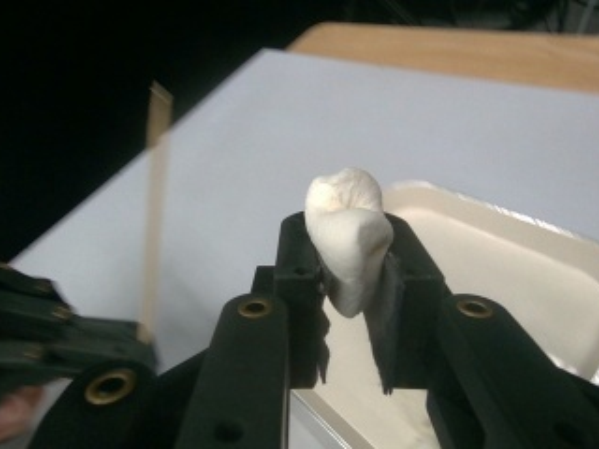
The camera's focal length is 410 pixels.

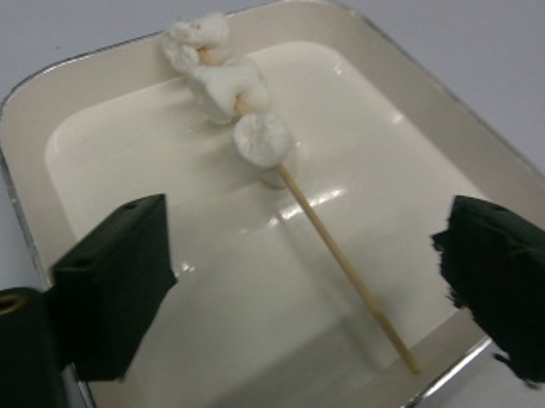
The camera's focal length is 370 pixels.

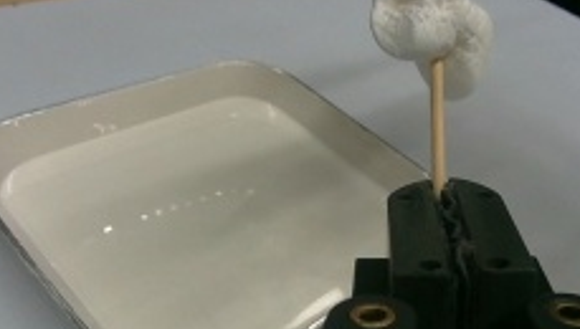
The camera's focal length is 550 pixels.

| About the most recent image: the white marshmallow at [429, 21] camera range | 105 millimetres |
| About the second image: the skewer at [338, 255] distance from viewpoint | 120 millimetres |
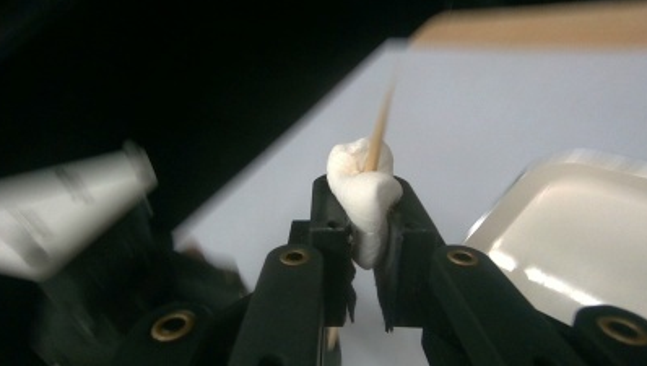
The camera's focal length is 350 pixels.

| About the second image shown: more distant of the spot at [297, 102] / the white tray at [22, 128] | the spot at [297, 102] |
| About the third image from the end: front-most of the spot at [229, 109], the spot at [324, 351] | the spot at [324, 351] |
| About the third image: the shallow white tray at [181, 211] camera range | 237 millimetres |
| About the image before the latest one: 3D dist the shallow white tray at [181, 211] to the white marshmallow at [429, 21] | 157 millimetres |
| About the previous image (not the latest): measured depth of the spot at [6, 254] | 214 millimetres |
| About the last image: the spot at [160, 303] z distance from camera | 162 millimetres |
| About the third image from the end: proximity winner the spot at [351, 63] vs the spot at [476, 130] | the spot at [476, 130] |
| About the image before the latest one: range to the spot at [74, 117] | 258 millimetres |
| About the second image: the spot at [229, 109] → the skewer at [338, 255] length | 63 millimetres |
